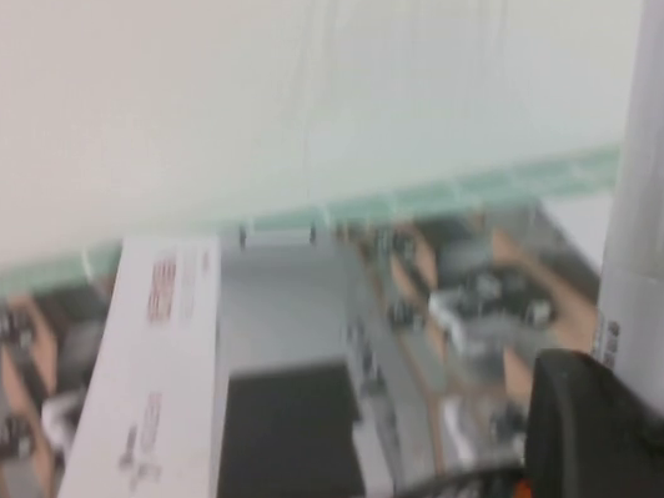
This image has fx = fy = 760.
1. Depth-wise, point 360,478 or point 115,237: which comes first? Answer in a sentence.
The nearer one is point 360,478.
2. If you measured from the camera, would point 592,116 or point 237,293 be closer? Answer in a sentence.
Point 237,293 is closer.
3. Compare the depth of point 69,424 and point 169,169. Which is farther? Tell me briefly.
point 169,169
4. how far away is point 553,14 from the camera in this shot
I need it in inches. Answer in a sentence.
Its depth is about 22.6 inches.
